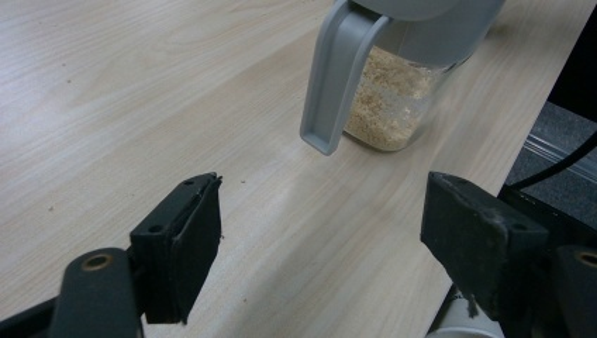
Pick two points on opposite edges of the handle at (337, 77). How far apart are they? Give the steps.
Real size ≈ 2.2 cm
Endpoints: (311, 66), (356, 85)
Size in pixels = √((356 − 311)² + (85 − 66)²) = 49 px
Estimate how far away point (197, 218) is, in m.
0.078
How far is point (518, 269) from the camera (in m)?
0.067
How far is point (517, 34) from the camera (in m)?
0.303
